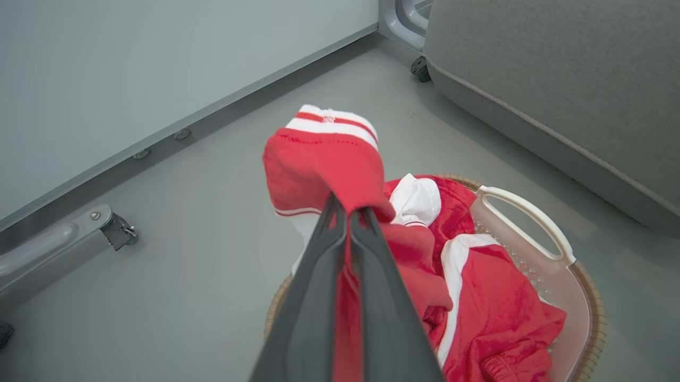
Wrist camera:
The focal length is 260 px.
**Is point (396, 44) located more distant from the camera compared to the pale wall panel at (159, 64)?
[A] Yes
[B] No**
A

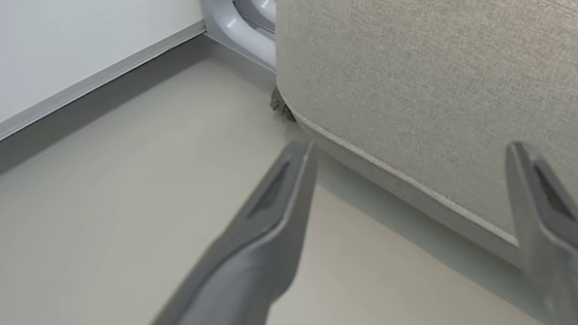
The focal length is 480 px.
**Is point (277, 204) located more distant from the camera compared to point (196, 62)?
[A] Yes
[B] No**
B

